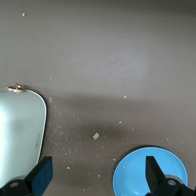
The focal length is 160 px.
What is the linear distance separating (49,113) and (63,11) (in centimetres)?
26.3

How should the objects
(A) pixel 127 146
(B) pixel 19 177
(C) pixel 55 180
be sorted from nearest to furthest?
(B) pixel 19 177, (A) pixel 127 146, (C) pixel 55 180

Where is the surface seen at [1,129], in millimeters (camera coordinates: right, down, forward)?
(-161, 53, 276)

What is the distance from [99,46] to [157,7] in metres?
0.173

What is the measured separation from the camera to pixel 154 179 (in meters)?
0.113

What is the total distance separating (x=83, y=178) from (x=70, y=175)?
0.117ft

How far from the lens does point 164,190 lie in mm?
92

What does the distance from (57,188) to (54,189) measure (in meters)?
0.011

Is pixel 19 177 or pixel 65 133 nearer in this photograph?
pixel 19 177

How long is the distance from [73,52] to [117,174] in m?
0.344

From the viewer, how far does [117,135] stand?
0.424 m

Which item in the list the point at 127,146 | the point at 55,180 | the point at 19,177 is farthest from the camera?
the point at 55,180

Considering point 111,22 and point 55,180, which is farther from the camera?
point 55,180

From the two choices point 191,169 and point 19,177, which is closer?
point 19,177

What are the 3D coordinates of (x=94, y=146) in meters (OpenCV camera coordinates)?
(-0.010, 0.134, 0.433)

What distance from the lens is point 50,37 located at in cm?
41.1

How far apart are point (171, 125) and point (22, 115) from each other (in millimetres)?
357

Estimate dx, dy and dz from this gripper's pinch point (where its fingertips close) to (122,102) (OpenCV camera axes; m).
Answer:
(0.063, -0.052, 0.249)

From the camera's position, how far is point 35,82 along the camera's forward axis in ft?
1.403

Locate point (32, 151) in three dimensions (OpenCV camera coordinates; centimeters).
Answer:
(-15.5, 12.6, 38.2)

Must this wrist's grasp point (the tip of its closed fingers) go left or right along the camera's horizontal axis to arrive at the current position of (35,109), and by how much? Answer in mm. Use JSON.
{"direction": "left", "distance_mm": 143}

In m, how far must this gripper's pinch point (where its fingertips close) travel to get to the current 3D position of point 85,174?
0.321

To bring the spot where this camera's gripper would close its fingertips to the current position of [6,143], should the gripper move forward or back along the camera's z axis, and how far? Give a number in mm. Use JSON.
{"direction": "forward", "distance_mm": 120}

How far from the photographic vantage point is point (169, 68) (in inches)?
15.46

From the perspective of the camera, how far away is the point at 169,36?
38.4cm

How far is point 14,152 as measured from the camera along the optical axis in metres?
0.304

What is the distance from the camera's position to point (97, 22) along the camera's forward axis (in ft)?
1.302
